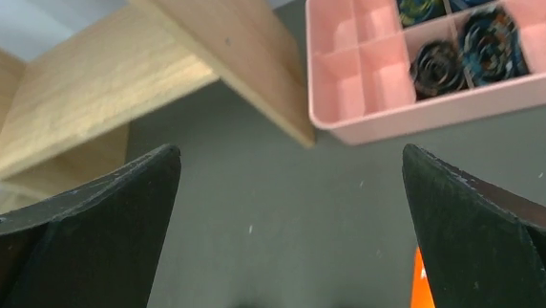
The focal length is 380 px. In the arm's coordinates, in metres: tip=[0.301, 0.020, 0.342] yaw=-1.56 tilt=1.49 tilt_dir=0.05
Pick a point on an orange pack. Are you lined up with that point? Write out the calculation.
Orange pack: pixel (424, 302)
Spot straight below the gripper: (435, 278)
Error right in the image ≈ -0.011 m
Error up in the image ≈ -0.024 m
Image right, in the arm's axes = (cos(yaw), sin(yaw)) = (cos(-1.56), sin(-1.56)) = (0.011, -1.000)
Image up, in the arm's axes = (-sin(yaw), cos(yaw)) = (1.000, 0.011)
Move = error right * image right + error up * image up = -0.011 * (0.011, -1.000) + (-0.024) * (1.000, 0.011) = (-0.024, 0.011) m
New position = tip + move = (0.301, 0.020) + (-0.024, 0.011) = (0.277, 0.031) m
Distance to move = sqrt((-0.024)^2 + 0.011^2) = 0.026 m
Lined up (within 0.02 m)? 0.026 >= 0.02, so no
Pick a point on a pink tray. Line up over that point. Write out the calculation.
Pink tray: pixel (362, 93)
Spot straight below the gripper: (435, 278)
Error right in the image ≈ -0.044 m
Error up in the image ≈ 0.225 m
Image right, in the arm's axes = (cos(yaw), sin(yaw)) = (cos(-1.56), sin(-1.56)) = (0.011, -1.000)
Image up, in the arm's axes = (-sin(yaw), cos(yaw)) = (1.000, 0.011)
Move = error right * image right + error up * image up = -0.044 * (0.011, -1.000) + 0.225 * (1.000, 0.011) = (0.225, 0.046) m
New position = tip + move = (0.301, 0.020) + (0.225, 0.046) = (0.526, 0.066) m
Distance to move = sqrt(0.225^2 + 0.046^2) = 0.230 m
Already lined up (within 0.02 m)? 0.230 >= 0.02, so no
